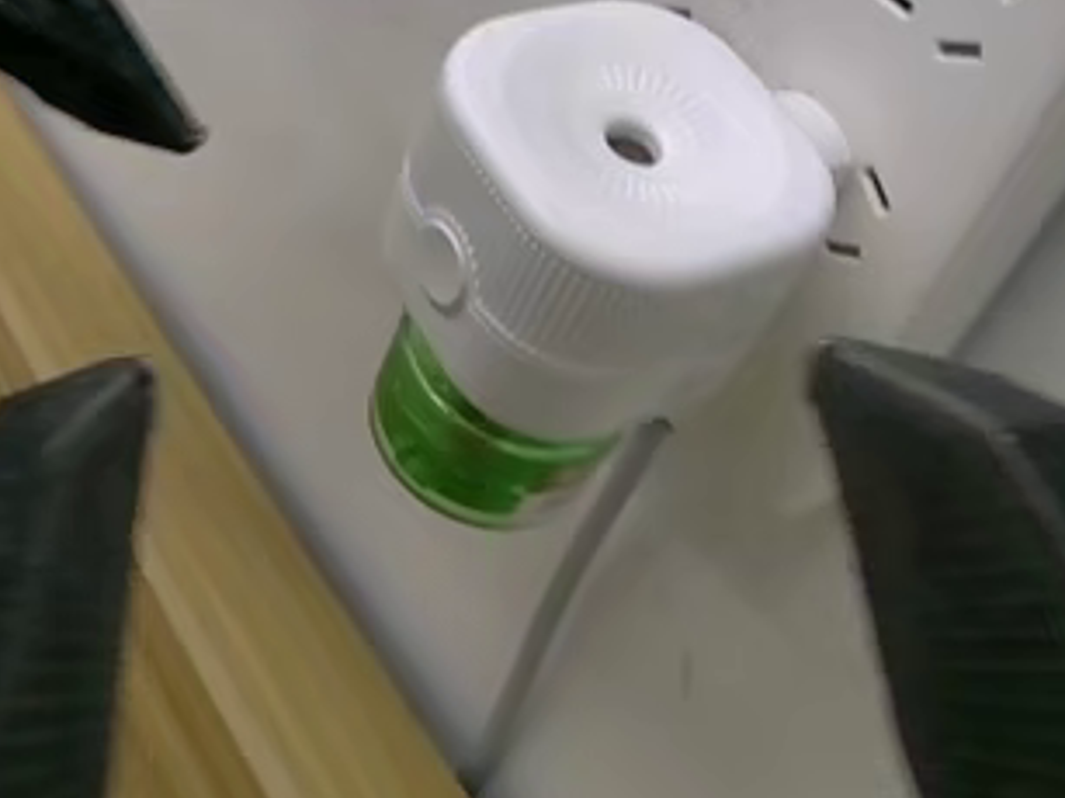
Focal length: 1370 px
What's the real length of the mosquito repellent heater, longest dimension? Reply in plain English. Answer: I'd put the mosquito repellent heater at 3.5 inches.
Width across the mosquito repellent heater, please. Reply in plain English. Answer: Just about 2.3 inches.
